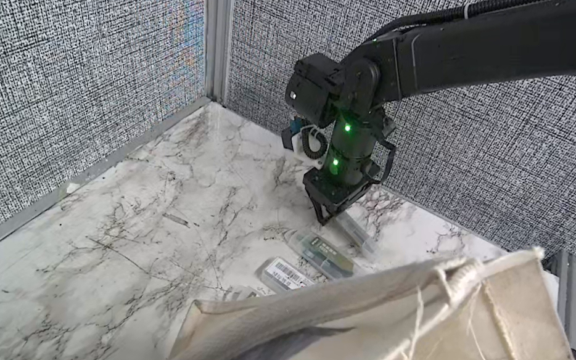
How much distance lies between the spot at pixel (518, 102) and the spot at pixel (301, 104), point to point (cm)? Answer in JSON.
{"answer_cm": 38.6}

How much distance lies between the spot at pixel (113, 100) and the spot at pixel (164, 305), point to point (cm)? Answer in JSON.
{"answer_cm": 35.3}

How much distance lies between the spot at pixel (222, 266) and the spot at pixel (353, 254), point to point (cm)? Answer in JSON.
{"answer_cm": 19.7}

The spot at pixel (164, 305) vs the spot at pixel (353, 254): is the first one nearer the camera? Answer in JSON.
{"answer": true}

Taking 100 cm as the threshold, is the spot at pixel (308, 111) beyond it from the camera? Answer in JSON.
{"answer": false}

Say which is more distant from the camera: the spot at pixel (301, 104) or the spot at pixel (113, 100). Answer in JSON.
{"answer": "spot at pixel (113, 100)"}

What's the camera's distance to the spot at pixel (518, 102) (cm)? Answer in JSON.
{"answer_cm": 68.3}

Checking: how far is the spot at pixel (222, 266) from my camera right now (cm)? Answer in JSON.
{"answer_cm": 54.6}

